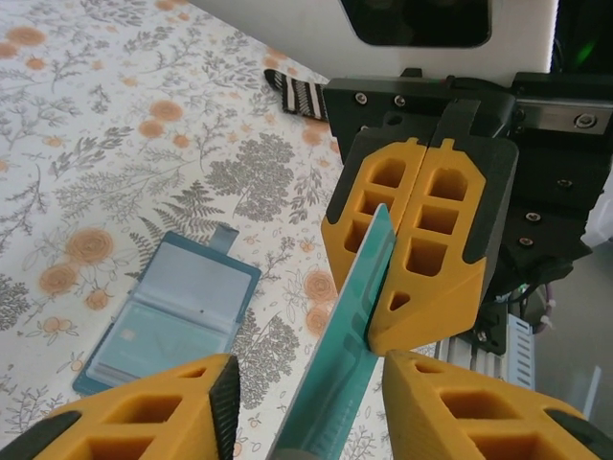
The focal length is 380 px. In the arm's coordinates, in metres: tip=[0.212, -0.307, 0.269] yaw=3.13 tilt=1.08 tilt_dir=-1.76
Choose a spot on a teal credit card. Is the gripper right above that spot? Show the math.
Teal credit card: pixel (318, 422)
Where the gripper would land: (310, 370)
Gap right in the picture ≈ 0.003 m
Gap up in the picture ≈ -0.011 m
Picture right, in the arm's axes = (cos(yaw), sin(yaw)) = (cos(3.13), sin(3.13)) = (-1.000, 0.012)
Picture up, in the arm's axes = (-sin(yaw), cos(yaw)) = (-0.012, -1.000)
Move = gap right × picture right + gap up × picture up = 0.003 × (-1.000, 0.012) + (-0.011) × (-0.012, -1.000) = (-0.003, 0.011) m
Goal = tip + move = (0.212, -0.307) + (-0.003, 0.011) = (0.209, -0.296) m
Distance to move = √((-0.003)² + 0.011²) = 0.011 m
Lined up (within 0.02 m)? 0.011 < 0.02, so yes
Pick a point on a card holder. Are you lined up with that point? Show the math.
Card holder: pixel (182, 315)
Where the gripper would land: (310, 370)
Gap right in the picture ≈ -0.039 m
Gap up in the picture ≈ 0.108 m
Picture right, in the arm's axes = (cos(yaw), sin(yaw)) = (cos(3.13), sin(3.13)) = (-1.000, 0.012)
Picture up, in the arm's axes = (-sin(yaw), cos(yaw)) = (-0.012, -1.000)
Move = gap right × picture right + gap up × picture up = -0.039 × (-1.000, 0.012) + 0.108 × (-0.012, -1.000) = (0.038, -0.108) m
Goal = tip + move = (0.212, -0.307) + (0.038, -0.108) = (0.250, -0.415) m
Distance to move = √(0.038² + (-0.108)²) = 0.114 m
Lined up (within 0.02 m)? 0.114 ≥ 0.02, so no
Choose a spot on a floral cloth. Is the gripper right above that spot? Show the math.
Floral cloth: pixel (146, 128)
Where the gripper would land: (310, 370)
Gap right in the picture ≈ -0.124 m
Gap up in the picture ≈ 0.344 m
Picture right, in the arm's axes = (cos(yaw), sin(yaw)) = (cos(3.13), sin(3.13)) = (-1.000, 0.012)
Picture up, in the arm's axes = (-sin(yaw), cos(yaw)) = (-0.012, -1.000)
Move = gap right × picture right + gap up × picture up = -0.124 × (-1.000, 0.012) + 0.344 × (-0.012, -1.000) = (0.120, -0.345) m
Goal = tip + move = (0.212, -0.307) + (0.120, -0.345) = (0.332, -0.652) m
Distance to move = √(0.120² + (-0.345)²) = 0.365 m
Lined up (within 0.02 m)? 0.365 ≥ 0.02, so no
